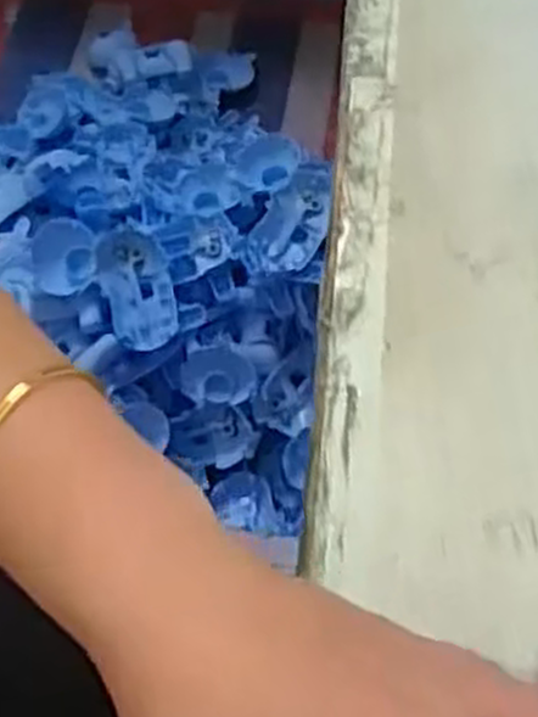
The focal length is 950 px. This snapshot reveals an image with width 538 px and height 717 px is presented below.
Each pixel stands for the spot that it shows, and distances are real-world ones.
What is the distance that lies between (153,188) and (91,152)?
125 mm

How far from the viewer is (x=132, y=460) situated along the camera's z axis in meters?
0.294

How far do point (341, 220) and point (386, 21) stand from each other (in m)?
0.111

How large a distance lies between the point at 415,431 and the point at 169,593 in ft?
0.432

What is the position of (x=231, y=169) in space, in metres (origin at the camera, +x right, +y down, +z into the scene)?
(-0.040, -0.201, 1.010)

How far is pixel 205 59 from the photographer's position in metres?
1.222

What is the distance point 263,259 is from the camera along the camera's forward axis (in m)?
0.967

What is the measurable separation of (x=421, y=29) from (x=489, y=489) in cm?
21.3

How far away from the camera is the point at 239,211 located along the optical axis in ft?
3.300

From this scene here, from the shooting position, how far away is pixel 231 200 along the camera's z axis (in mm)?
1009

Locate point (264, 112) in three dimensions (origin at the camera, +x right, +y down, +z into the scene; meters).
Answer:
(-0.007, -0.336, 1.279)

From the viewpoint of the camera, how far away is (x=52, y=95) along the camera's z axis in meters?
1.156

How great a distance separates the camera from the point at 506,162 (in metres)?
0.398

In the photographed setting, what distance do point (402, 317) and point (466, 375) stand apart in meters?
0.034

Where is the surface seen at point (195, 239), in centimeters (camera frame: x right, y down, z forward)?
(-7.6, -12.6, 100.7)

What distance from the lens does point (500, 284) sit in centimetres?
38.2

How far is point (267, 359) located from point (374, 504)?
2.195 ft

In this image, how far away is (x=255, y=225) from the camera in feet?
3.191
